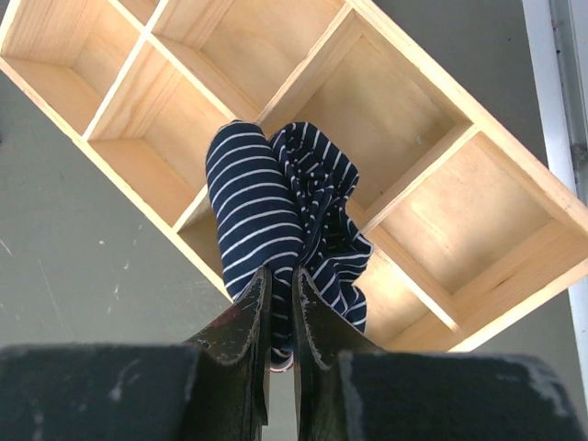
Operator: What is the distance between the camera and the compartmented pale wooden tray at column 404, row 119?
a) 20 centimetres
b) 11 centimetres
Robot: a) 20 centimetres
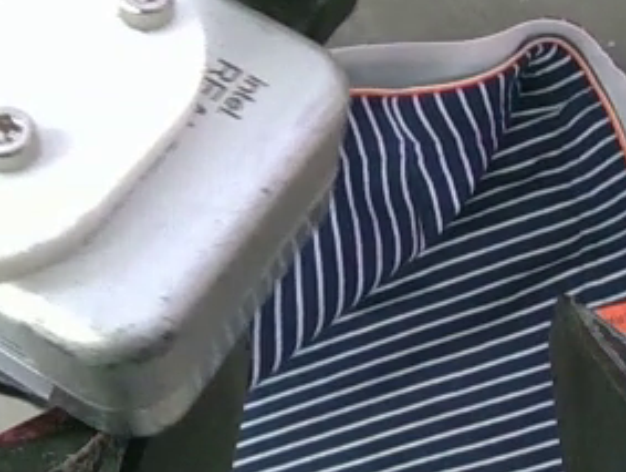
Operator: What is the distance between the camera and the underwear at column 443, row 269?
a) 30 centimetres
b) 61 centimetres
Robot: a) 30 centimetres
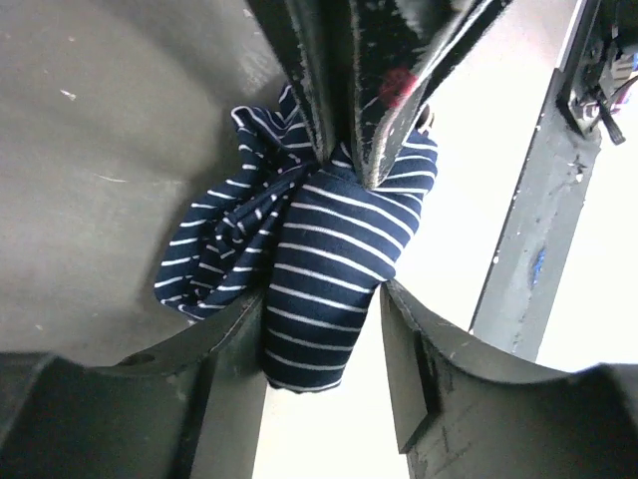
Operator: What is the distance between the camera and point column 443, row 452?
a) 7 centimetres
b) 2 centimetres
c) 4 centimetres
Robot: a) 7 centimetres
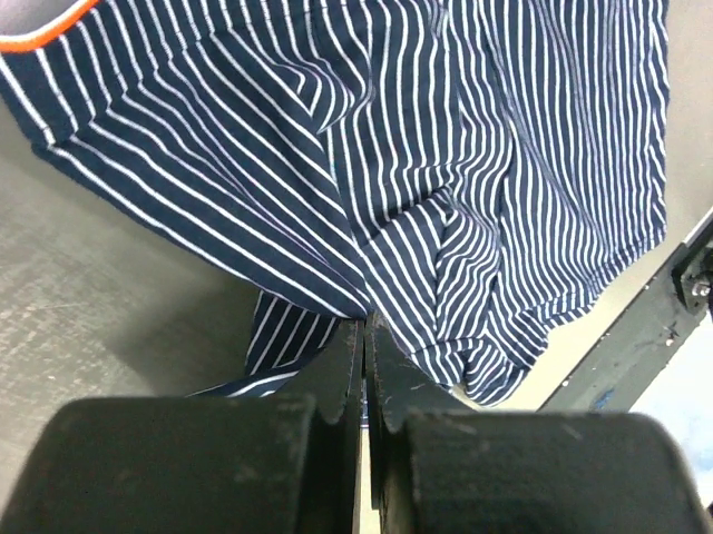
Operator: What is the distance between the camera and point column 321, row 88?
a) 28 centimetres
b) 15 centimetres
c) 99 centimetres
d) 53 centimetres
Robot: b) 15 centimetres
